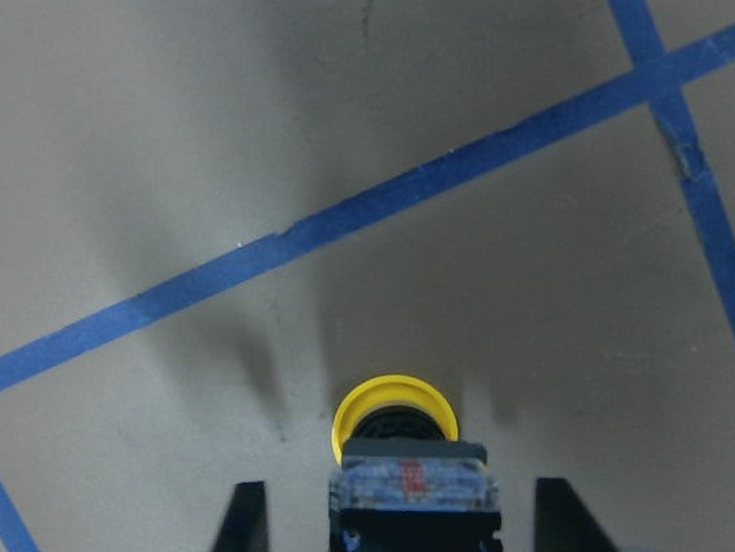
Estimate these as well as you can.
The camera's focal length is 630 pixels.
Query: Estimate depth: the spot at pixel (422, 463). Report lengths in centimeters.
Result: Estimated at 14.4 cm.
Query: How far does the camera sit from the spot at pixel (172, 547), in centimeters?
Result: It's 20.3 cm away.
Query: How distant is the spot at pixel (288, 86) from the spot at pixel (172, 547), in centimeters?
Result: I get 15.0 cm.
